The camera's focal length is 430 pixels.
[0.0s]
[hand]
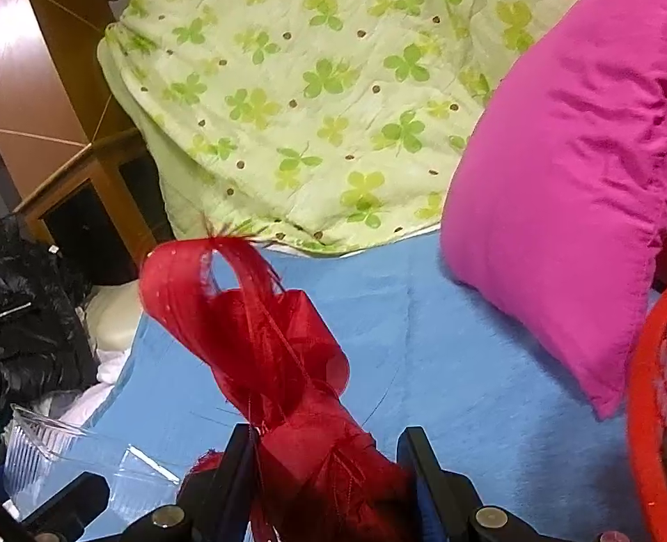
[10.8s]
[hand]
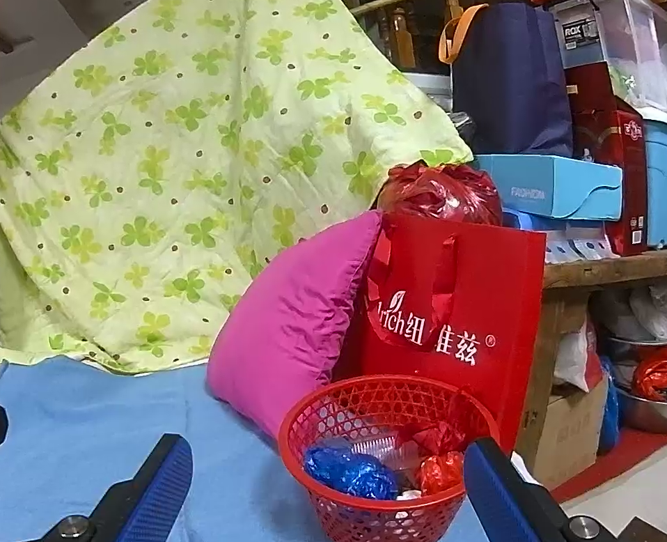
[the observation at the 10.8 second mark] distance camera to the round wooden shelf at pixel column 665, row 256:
788 mm
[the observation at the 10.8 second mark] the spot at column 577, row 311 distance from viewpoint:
757 mm
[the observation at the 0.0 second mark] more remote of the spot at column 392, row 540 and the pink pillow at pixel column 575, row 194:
the pink pillow at pixel column 575, row 194
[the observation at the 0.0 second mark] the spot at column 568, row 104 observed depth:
286 mm
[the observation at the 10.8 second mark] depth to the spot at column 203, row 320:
1138 mm
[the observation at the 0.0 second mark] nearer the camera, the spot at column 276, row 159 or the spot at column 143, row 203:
the spot at column 276, row 159
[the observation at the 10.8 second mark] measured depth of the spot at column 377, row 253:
630 mm
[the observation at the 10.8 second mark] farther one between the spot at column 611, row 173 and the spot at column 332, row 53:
the spot at column 332, row 53
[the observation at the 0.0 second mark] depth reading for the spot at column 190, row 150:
956 mm
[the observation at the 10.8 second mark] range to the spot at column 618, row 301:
1112 mm
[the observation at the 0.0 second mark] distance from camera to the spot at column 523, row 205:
320 mm
